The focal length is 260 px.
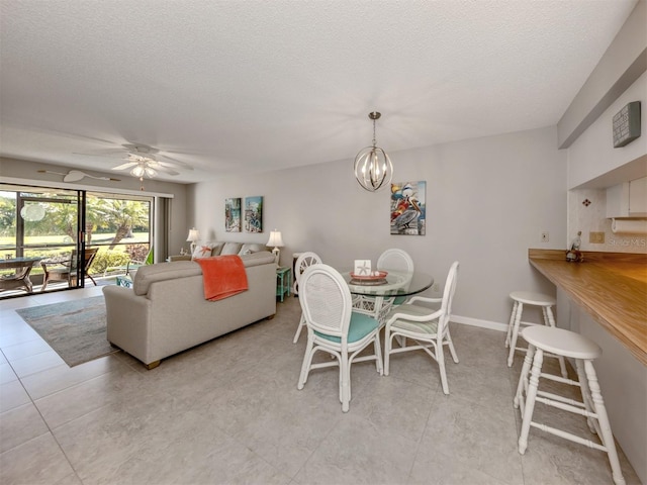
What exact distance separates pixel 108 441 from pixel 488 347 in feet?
10.3

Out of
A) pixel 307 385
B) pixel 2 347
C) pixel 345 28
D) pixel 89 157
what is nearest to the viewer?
pixel 345 28

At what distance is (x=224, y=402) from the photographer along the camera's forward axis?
1865 millimetres

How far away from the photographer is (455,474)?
133cm

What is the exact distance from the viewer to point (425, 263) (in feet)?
11.7

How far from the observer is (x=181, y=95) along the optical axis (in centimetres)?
230

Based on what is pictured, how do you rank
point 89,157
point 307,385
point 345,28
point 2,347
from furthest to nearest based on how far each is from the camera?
point 89,157, point 2,347, point 307,385, point 345,28

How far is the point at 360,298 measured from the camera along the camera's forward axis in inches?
107

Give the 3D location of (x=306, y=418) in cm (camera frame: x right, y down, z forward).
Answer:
(-11, 114, 171)

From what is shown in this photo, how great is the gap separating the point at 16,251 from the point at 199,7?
18.8 feet

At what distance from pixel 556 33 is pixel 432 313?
1910 mm

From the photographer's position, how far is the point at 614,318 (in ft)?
3.51

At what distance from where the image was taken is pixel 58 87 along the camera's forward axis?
2145mm

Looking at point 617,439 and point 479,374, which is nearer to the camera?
point 617,439

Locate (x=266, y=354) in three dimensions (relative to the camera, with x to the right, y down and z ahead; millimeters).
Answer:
(-554, 1083, 2566)

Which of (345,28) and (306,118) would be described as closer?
(345,28)

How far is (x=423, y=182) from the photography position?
3523 millimetres

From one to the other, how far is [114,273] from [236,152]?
4708mm

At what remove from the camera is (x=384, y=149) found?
371cm

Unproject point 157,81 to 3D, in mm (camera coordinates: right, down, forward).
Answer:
(-1303, -1263, 2074)

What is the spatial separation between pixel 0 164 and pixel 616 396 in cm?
765

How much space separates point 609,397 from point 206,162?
17.3 ft
